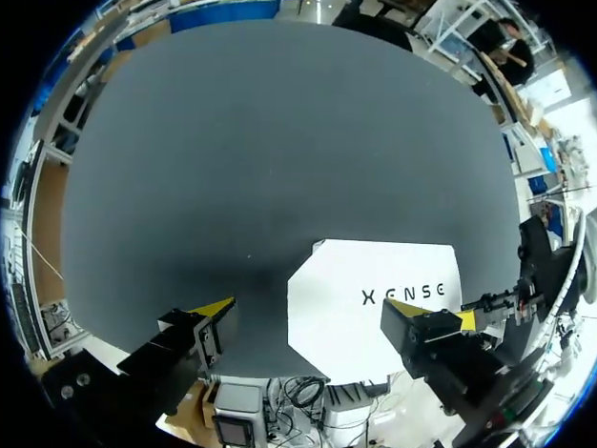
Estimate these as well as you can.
Q: From this vantage point, how far off is the point at (x=424, y=86)? Reply in plain English.
A: 31 centimeters, roughly.
Q: what is the distance from camera to the point at (x=470, y=229) minus the distance to the point at (x=270, y=173)
Reply in plain English.
A: 4 centimeters.
Q: how much behind the point at (x=260, y=271) is the point at (x=357, y=71)
Reply in plain English.
A: About 6 centimeters further away.
